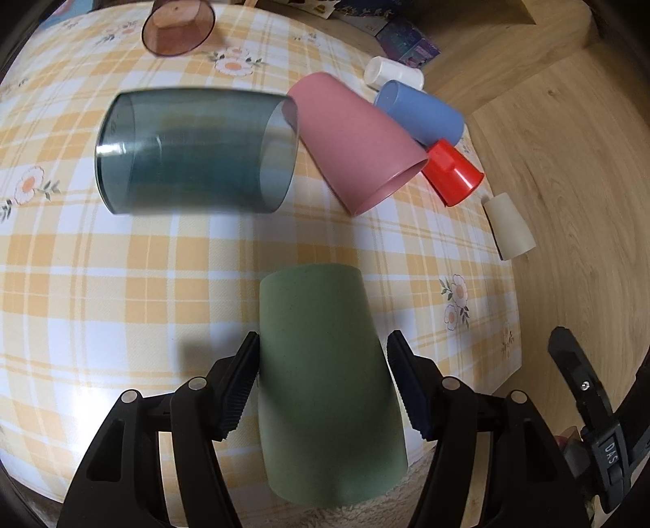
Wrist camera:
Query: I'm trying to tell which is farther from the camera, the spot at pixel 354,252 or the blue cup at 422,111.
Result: blue cup at 422,111
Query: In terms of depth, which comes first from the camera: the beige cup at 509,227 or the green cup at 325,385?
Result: green cup
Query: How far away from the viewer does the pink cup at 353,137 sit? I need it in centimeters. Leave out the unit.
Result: 13.9
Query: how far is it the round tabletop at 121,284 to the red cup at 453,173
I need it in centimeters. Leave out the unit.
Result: 30.9
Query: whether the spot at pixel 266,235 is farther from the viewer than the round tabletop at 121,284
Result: yep
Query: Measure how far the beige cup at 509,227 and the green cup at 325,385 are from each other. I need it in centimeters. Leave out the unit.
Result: 40.2
